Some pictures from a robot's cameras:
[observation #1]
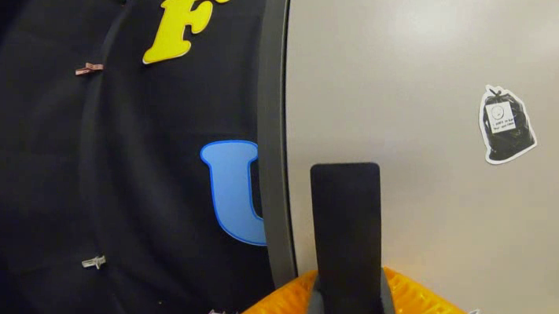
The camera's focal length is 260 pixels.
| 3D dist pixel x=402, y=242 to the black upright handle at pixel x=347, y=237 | 0.07 meters. |
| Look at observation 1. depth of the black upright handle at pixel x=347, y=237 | 0.10 meters. |
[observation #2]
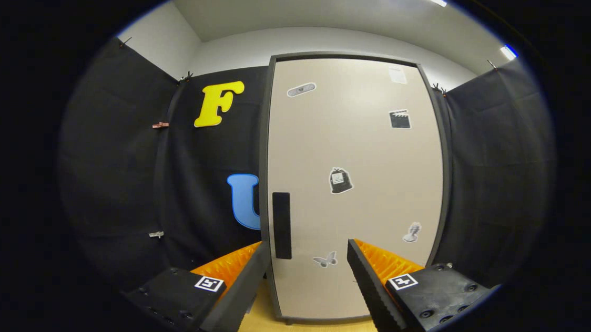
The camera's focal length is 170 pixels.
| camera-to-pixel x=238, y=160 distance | 0.78 meters. |
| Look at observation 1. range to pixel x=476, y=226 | 0.13 meters. |
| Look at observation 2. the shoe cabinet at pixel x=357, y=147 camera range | 0.30 meters. |
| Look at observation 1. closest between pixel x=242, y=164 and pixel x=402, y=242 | Pixel x=402, y=242. |
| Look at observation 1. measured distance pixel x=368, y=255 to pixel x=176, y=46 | 0.77 meters. |
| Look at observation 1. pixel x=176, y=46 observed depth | 0.64 meters. |
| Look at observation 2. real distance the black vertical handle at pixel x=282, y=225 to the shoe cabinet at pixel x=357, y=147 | 0.22 meters. |
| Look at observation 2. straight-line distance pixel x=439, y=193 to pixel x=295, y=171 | 0.31 meters. |
